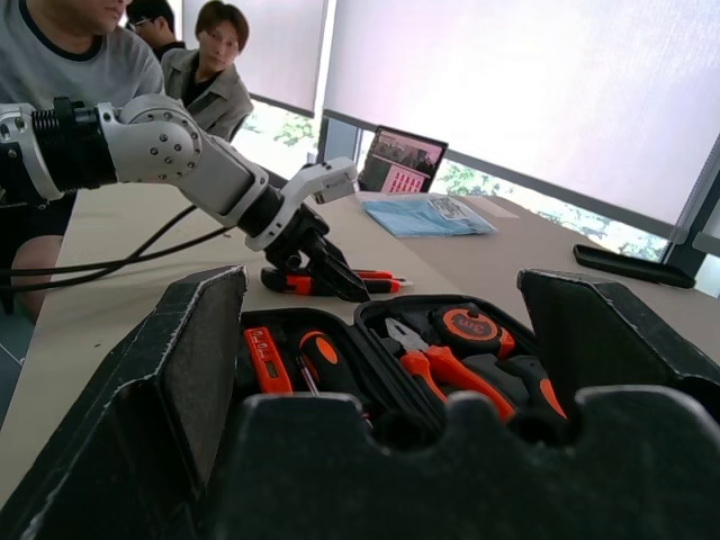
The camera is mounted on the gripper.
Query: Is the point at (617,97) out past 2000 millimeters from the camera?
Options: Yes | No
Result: No
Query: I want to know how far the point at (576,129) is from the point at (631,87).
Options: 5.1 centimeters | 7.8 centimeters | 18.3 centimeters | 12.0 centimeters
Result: 12.0 centimeters
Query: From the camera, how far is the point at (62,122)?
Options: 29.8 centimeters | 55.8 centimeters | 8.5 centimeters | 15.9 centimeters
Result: 29.8 centimeters
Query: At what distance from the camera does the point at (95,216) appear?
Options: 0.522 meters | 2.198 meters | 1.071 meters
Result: 0.522 meters
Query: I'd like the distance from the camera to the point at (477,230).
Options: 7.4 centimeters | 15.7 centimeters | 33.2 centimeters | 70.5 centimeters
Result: 70.5 centimeters
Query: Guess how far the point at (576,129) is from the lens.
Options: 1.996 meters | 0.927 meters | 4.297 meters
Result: 0.927 meters
